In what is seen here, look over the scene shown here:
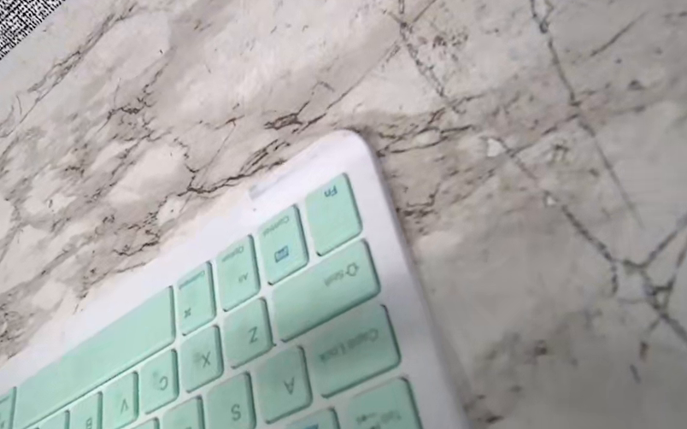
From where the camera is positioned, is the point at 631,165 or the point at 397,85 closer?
the point at 631,165

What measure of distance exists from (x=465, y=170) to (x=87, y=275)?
0.455 ft

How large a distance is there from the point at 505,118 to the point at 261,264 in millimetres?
67

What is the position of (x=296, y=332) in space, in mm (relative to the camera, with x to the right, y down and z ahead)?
(-12, 26, 134)

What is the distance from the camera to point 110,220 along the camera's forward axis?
20.2cm

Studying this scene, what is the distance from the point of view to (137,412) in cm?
15.1

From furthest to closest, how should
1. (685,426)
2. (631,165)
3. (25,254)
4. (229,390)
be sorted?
(25,254)
(229,390)
(631,165)
(685,426)

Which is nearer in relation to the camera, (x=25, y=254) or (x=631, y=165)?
(x=631, y=165)

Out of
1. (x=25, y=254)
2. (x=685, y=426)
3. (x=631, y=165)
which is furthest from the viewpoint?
(x=25, y=254)

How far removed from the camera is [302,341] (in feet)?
0.433

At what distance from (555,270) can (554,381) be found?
0.062 ft

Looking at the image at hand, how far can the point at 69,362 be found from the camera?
18.0 centimetres

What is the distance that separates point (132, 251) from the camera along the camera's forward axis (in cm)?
18.5

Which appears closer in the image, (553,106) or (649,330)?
(649,330)

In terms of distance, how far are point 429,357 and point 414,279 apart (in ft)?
0.053

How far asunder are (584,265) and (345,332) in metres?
0.049

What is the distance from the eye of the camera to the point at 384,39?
0.521 feet

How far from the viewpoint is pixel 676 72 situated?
11.4 centimetres

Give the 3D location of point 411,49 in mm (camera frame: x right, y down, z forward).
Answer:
(16, -38, 152)

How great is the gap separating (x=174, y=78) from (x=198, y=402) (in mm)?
124

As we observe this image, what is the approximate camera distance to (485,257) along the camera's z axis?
0.118 meters

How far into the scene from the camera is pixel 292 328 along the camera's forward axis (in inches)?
5.31

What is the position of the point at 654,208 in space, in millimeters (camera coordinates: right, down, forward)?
(51, 0, 106)
